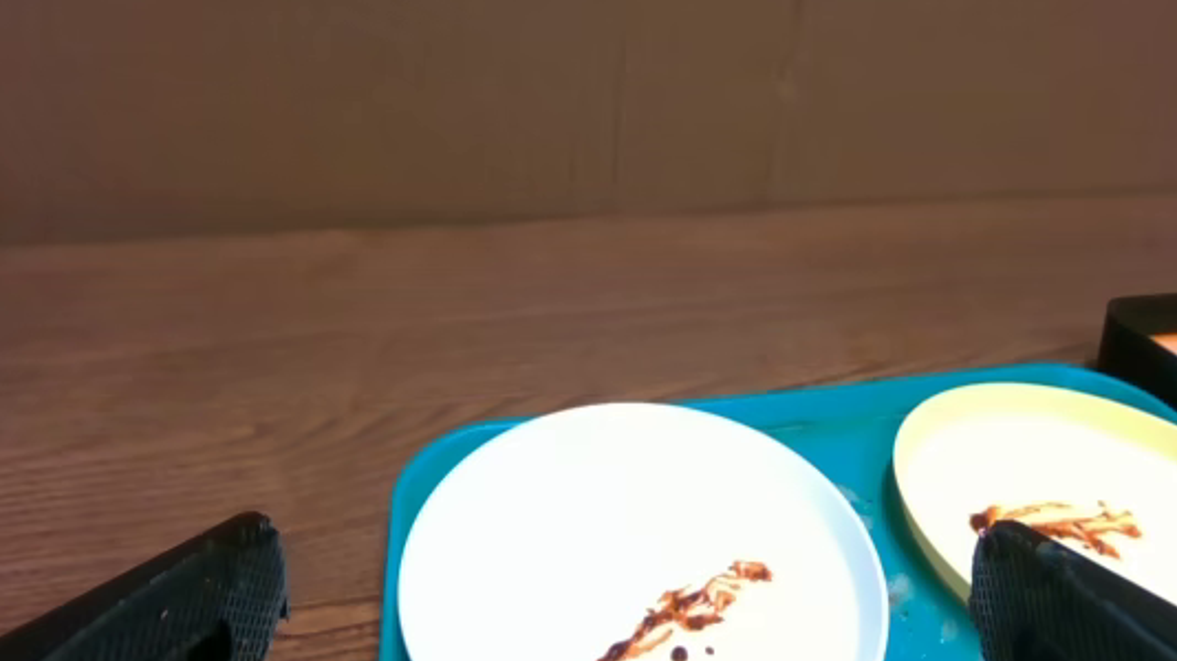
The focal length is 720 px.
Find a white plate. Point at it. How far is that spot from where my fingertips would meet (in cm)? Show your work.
Where the fingertips would meet: at (622, 553), depth ≈ 9.5 cm
White plate: at (605, 507), depth ≈ 32.5 cm
Forward = object depth − fingertip depth = 32.5 − 9.5 = 23.0 cm
Right of the fingertips ≈ -1.0 cm
Down from the fingertips ≈ 6.1 cm
Distance = √(forward² + right² + down²) = √(23.0² + (-1.0)² + 6.1²) = 23.8 cm
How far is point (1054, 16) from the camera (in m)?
0.637
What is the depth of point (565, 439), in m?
0.340
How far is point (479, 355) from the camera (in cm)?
44.0
